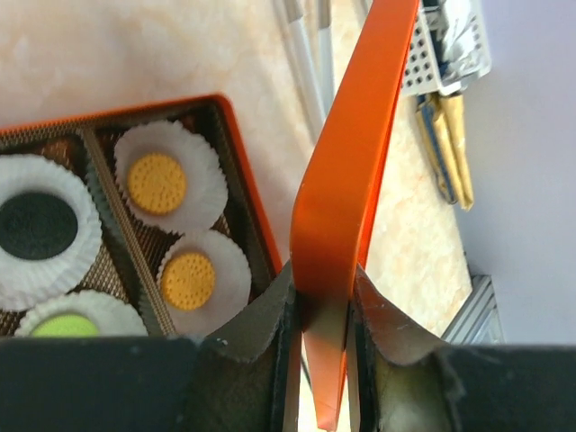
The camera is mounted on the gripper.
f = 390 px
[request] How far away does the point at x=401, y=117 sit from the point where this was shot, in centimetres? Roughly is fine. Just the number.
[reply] 58
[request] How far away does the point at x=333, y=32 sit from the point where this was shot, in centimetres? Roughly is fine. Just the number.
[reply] 49
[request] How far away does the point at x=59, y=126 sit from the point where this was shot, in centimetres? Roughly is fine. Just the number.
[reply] 25
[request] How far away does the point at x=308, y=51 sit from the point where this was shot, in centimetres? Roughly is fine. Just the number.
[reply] 45
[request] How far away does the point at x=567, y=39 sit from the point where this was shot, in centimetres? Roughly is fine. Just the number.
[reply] 53
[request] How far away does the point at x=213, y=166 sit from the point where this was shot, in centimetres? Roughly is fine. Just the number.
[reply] 35
